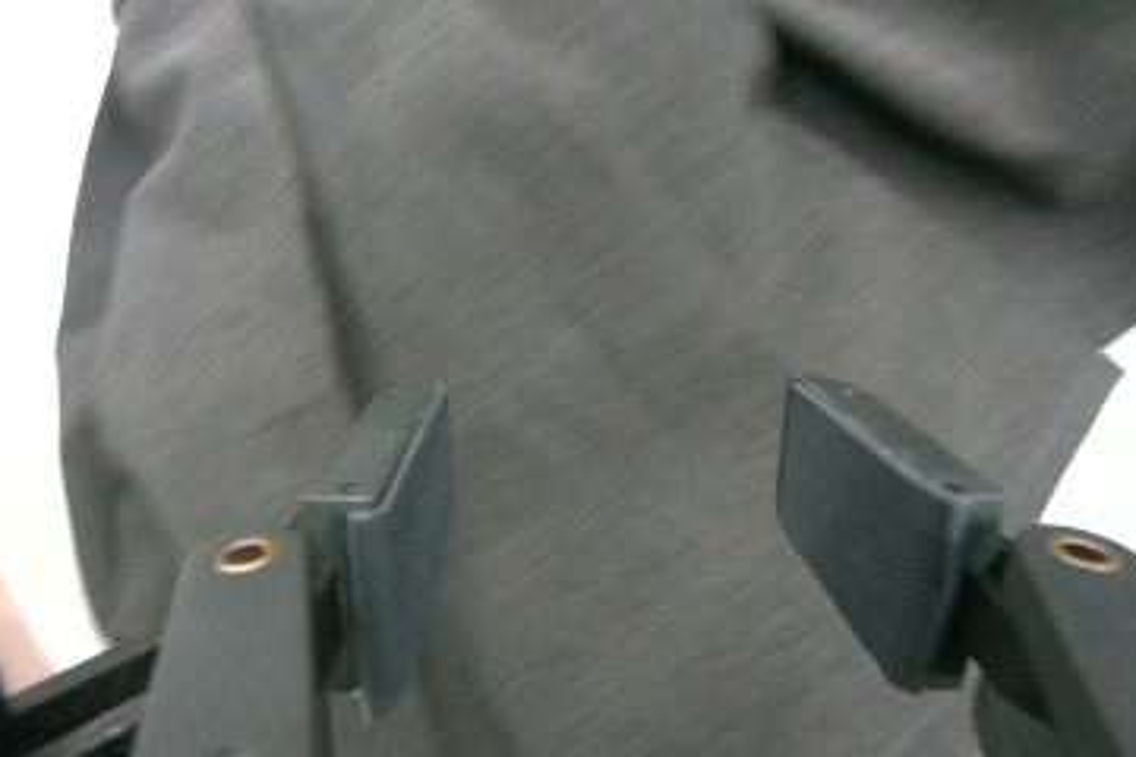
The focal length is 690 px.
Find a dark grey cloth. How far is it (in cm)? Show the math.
Position in the image: (604, 209)
Opposite edges: (61, 376), (1115, 376)
Apparent size = 1115 − 61 = 1054 px
Actual size ≈ 35.8 cm
Depth = focal length × actual size ÷ apparent size = 690 × 35.8 ÷ 1054 = 23.4 cm
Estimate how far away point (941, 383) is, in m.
0.238
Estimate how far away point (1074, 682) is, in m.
0.053
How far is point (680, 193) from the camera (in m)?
0.247
